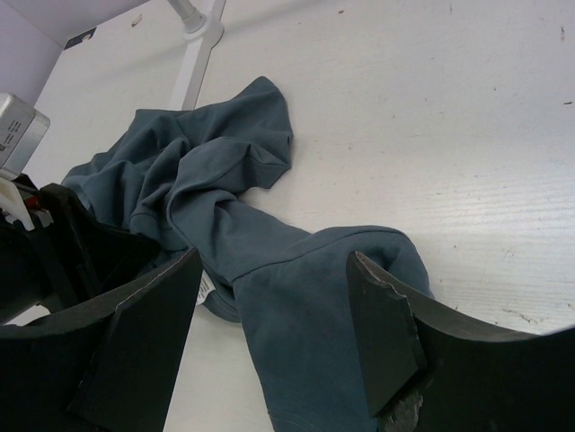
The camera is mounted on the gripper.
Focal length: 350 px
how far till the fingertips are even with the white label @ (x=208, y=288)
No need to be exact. Around 5 centimeters
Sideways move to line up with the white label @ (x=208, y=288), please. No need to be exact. Left 6 centimeters
